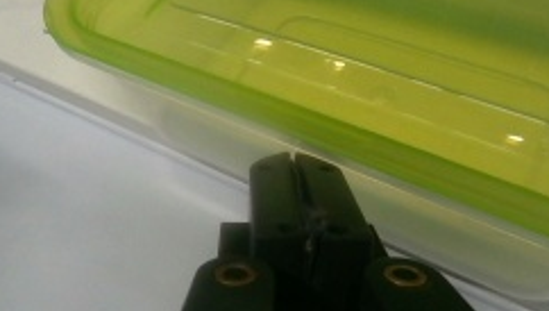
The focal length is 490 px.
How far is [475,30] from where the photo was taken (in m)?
0.17

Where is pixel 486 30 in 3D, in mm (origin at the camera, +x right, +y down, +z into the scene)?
(71, -42, 172)

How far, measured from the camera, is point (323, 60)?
172mm

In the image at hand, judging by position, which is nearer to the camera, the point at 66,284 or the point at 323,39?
the point at 66,284

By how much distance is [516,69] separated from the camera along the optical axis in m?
0.16

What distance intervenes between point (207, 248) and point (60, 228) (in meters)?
0.05

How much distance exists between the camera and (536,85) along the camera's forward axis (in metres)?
0.15

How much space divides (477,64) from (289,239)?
0.382 ft

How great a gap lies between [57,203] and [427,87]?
0.13 meters

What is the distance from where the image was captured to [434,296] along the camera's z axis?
0.230 feet

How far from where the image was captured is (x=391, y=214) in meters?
0.11

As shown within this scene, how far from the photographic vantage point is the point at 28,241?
15.3cm

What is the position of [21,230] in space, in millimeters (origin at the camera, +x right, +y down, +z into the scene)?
(-83, 25, 155)

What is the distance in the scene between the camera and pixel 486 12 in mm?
176

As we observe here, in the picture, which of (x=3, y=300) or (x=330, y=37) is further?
(x=330, y=37)

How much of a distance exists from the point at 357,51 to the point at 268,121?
0.10 m

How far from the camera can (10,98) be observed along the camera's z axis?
192mm

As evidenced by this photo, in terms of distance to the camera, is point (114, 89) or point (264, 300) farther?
point (114, 89)

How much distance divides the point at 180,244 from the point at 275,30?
8.5 cm

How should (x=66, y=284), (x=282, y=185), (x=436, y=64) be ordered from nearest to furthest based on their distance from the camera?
(x=282, y=185), (x=66, y=284), (x=436, y=64)

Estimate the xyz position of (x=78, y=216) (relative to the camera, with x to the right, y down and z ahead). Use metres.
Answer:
(-0.064, 0.020, 0.157)

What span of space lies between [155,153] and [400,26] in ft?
0.32

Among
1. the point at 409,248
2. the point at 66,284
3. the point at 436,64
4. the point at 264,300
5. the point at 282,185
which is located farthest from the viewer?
the point at 436,64
